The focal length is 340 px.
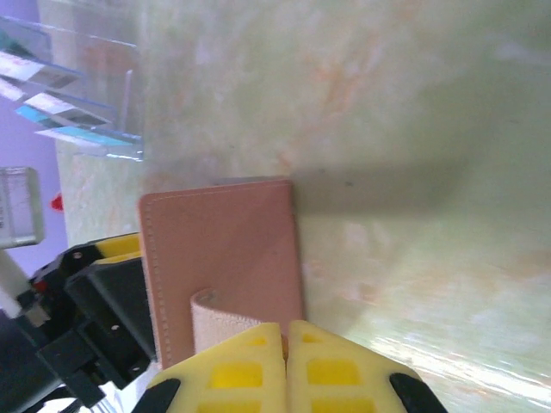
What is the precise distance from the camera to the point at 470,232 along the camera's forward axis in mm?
119

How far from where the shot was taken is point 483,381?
120 mm

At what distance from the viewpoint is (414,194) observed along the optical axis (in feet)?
0.432

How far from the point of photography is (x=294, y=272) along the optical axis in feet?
0.579

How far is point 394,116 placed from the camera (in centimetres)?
13.4

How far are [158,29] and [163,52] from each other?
0.064 ft

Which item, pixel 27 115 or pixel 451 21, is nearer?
pixel 451 21

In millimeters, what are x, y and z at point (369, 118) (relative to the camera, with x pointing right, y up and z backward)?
(39, 38, -142)

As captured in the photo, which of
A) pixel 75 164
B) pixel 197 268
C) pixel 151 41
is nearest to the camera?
pixel 197 268

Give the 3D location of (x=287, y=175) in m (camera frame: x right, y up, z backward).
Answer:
(0.005, 0.017, -0.181)

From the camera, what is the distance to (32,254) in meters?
0.603

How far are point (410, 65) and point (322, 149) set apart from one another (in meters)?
0.052

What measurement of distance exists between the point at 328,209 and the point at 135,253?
111 millimetres

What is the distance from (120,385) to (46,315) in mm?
51

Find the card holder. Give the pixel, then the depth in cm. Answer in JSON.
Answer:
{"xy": [225, 242], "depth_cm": 14.2}

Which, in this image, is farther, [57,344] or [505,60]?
[57,344]

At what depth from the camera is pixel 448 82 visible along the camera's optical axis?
11.8cm

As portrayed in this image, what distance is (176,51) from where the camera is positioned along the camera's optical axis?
25.1cm
